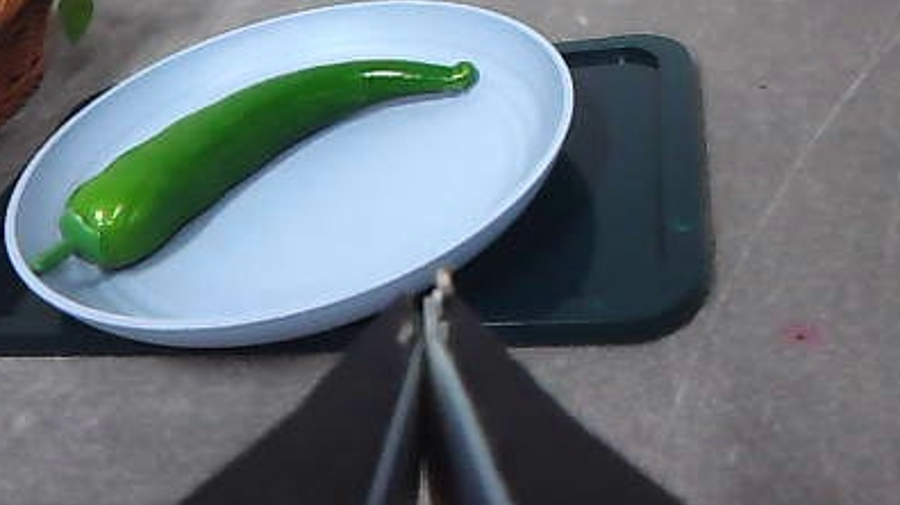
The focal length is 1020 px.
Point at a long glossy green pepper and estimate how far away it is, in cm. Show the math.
Location: (248, 144)
Endpoints: (32, 257), (406, 59)
Apparent size = √((406 − 32)² + (257 − 59)²) = 423 px
True size ≈ 15.7 cm
Depth = focal length × true size ÷ apparent size = 1020 × 15.7 ÷ 423 = 37.9 cm
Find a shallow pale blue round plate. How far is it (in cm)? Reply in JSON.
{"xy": [487, 114], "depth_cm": 39.2}
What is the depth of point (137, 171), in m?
0.35
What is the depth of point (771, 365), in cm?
27.4
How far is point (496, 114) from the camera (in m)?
0.39
